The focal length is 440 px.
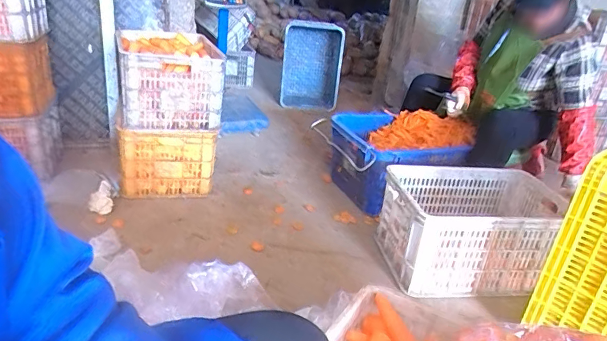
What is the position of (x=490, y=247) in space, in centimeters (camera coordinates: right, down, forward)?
(54.4, 22.4, 127.1)

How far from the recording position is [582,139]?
63.59 inches

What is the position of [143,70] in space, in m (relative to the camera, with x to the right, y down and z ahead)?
(-0.555, -0.346, 1.518)

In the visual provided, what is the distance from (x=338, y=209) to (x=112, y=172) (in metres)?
1.071

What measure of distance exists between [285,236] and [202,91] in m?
0.604

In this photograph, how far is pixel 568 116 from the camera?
1.639 meters

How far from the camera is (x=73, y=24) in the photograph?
77.07 inches

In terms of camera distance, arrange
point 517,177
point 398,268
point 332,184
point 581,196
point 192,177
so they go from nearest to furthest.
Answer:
1. point 581,196
2. point 398,268
3. point 517,177
4. point 192,177
5. point 332,184

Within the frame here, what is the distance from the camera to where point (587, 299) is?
1.045 metres

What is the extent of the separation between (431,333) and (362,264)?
1.926 feet

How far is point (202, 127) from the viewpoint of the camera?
162.1 centimetres

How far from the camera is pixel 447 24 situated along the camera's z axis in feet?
7.894

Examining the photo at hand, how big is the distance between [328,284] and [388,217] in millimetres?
303

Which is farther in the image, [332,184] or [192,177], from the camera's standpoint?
[332,184]

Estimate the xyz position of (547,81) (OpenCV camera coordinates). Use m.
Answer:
(0.911, -0.331, 1.635)

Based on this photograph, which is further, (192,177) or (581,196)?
(192,177)

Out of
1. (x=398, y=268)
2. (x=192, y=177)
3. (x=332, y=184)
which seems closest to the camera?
(x=398, y=268)

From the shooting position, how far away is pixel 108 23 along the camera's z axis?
1.866 meters

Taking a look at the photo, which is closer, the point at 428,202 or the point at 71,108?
the point at 428,202

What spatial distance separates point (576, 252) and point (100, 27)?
1.940 metres

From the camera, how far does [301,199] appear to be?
179.9 cm

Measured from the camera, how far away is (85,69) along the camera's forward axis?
1.978 meters

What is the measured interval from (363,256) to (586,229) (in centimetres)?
66.2
